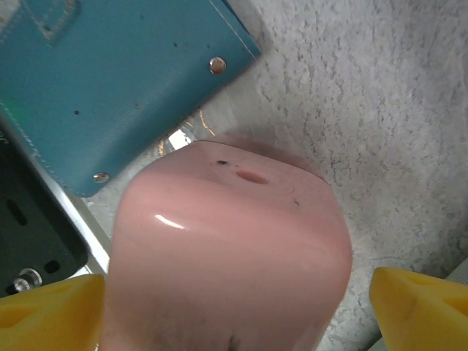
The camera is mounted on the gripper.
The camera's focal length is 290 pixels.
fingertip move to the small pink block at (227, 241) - 3mm to the left, 36mm up, 24mm back
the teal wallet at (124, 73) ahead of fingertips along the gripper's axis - 49mm
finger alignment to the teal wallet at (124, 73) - 44mm to the left, 61mm up
